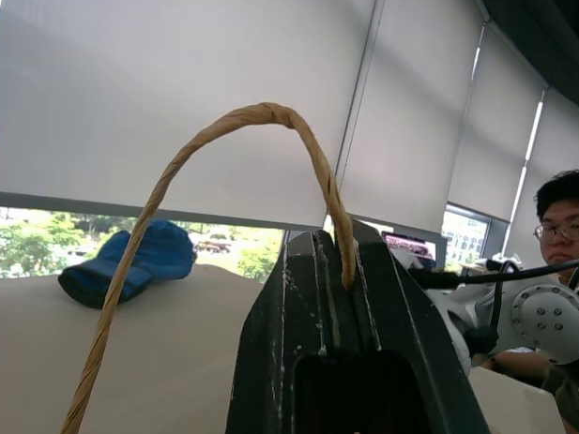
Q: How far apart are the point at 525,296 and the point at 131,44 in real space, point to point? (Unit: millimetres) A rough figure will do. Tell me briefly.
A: Straight line: 922 mm.
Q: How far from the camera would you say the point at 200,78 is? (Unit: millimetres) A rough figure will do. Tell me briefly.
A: The depth is 999 mm.
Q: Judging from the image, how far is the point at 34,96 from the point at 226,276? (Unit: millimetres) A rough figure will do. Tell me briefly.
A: They're about 563 mm apart.
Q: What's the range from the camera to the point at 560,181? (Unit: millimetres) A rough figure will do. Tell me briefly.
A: 857 mm or so.
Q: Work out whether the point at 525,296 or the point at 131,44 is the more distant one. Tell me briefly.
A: That would be the point at 131,44.
